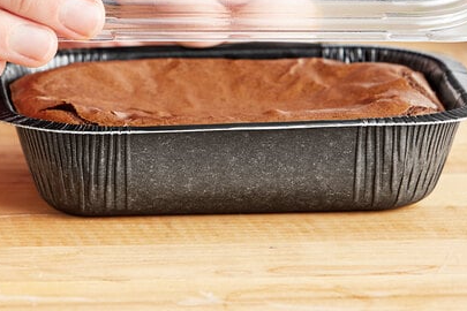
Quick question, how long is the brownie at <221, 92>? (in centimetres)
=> ~12.6 cm.
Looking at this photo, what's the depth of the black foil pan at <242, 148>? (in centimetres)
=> ~53.2 cm.
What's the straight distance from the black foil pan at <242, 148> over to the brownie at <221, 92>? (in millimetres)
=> ~40 mm.
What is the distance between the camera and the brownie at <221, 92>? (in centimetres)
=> ~57.0 cm.
